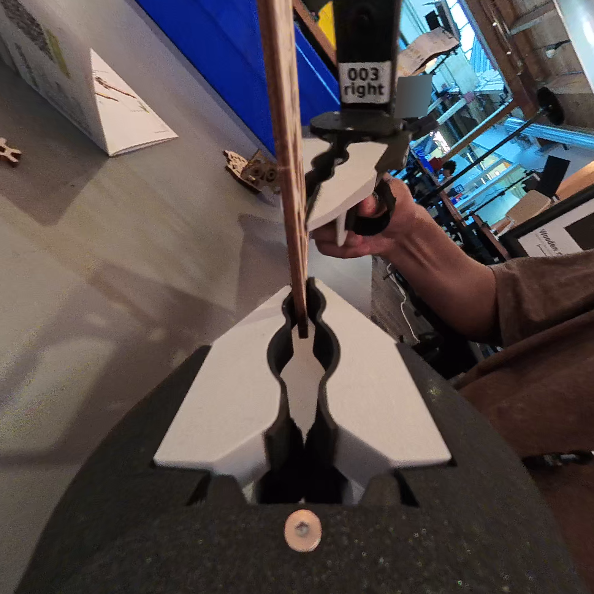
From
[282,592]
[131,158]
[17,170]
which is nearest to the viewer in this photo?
[282,592]

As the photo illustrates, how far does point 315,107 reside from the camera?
0.382 meters

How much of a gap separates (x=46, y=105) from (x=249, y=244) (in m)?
0.144

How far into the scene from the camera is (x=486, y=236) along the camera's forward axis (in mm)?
2259

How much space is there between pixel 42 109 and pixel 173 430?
213 millimetres

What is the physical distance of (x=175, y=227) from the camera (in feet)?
0.692

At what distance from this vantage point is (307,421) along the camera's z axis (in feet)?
0.642

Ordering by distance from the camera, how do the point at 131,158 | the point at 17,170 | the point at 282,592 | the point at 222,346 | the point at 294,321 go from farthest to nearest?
the point at 131,158 > the point at 17,170 > the point at 294,321 > the point at 222,346 > the point at 282,592

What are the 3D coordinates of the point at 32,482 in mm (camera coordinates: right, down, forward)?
(-83, 59, 96)

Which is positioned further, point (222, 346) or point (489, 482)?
point (222, 346)

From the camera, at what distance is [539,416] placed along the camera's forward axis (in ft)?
0.879

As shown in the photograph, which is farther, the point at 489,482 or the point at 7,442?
the point at 7,442

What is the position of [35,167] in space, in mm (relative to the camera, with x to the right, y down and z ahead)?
(-129, -63, 162)

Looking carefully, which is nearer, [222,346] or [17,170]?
[222,346]

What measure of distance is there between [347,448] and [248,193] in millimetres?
289

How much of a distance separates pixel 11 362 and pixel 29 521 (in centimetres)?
5.3

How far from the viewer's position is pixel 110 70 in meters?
0.255

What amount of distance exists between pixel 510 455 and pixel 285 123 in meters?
0.089

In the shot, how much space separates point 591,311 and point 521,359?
0.079m

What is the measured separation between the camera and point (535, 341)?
315 millimetres

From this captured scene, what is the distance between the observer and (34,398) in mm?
109

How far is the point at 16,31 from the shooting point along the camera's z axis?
0.483ft

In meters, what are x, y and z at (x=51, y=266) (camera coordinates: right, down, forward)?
(-0.107, -0.012, 0.140)
